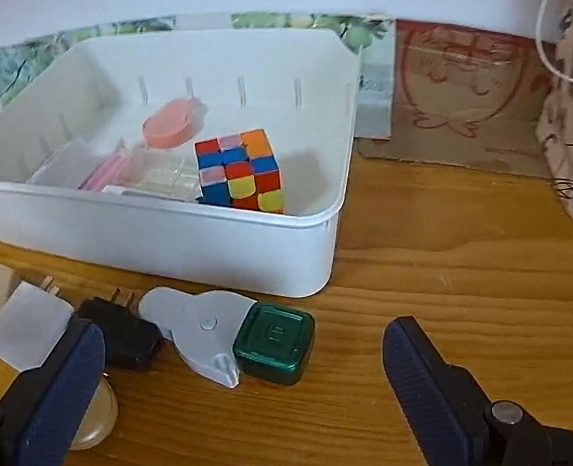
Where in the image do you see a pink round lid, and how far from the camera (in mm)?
(169,125), 408 mm

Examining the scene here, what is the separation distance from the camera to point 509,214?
0.332m

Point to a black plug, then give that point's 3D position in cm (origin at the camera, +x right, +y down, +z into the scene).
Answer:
(125,331), at (-9.8, 6.1, 25.4)

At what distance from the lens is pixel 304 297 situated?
0.961ft

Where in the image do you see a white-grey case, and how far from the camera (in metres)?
[200,331], 0.256 metres

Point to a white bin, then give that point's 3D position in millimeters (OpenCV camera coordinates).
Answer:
[168,238], at (-72, 4, 262)

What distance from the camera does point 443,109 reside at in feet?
1.375

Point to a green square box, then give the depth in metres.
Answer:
(275, 343), 0.225 metres

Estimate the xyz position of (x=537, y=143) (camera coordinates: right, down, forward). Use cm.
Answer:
(25.4, -8.5, 38.6)

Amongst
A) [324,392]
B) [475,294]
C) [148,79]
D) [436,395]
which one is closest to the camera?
[436,395]

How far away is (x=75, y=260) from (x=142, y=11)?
0.261 metres

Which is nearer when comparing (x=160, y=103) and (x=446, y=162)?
(x=446, y=162)

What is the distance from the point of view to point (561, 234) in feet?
1.025

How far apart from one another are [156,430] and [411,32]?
38.1 cm

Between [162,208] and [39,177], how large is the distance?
16.4cm

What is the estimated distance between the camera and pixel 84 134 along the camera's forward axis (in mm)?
440

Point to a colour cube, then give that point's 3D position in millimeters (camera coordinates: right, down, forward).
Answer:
(239, 170), at (-32, -42, 297)

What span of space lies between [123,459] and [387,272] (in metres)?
0.210

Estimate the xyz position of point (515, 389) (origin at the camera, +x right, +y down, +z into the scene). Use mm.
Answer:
(143, 98, 235)

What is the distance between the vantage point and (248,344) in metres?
0.225

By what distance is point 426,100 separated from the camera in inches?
16.43

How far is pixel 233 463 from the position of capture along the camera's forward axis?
0.718ft

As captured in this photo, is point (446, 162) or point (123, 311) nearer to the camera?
point (123, 311)
